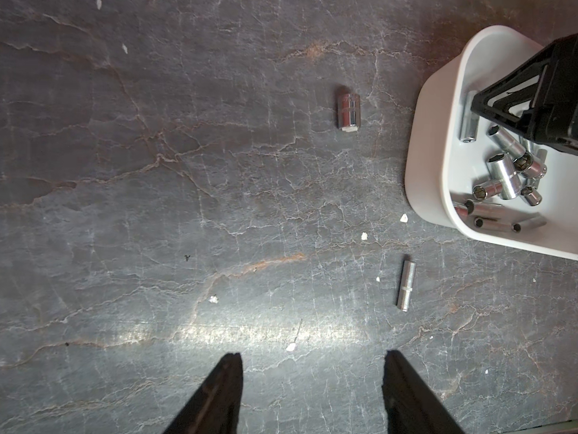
How far are the gripper fingertips from the thin chrome socket seen at (407, 274)? A rough figure will do.
Roughly 8 inches
How far is it, along the gripper's heading, from the fingertips to the short socket seen at (499, 163)? A rough figure will do.
Roughly 8 inches
Must the jaws be moved left so they line up with the short socket seen at (499, 163)? Reply YES or NO.
NO
